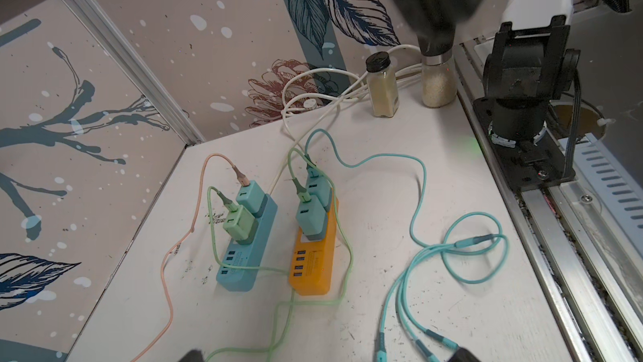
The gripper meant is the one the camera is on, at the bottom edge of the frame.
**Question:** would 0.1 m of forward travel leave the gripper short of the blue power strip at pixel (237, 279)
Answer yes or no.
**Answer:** Yes.

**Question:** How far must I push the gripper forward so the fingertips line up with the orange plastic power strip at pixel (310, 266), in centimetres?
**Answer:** About 22.8 cm.

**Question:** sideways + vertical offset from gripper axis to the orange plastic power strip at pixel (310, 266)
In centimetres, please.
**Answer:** Left: 2.1 cm, down: 14.3 cm.

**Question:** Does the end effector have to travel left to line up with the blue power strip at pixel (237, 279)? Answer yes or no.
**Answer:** Yes.

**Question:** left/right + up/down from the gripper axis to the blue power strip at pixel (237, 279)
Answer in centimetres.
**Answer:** Left: 12.8 cm, down: 17.9 cm.

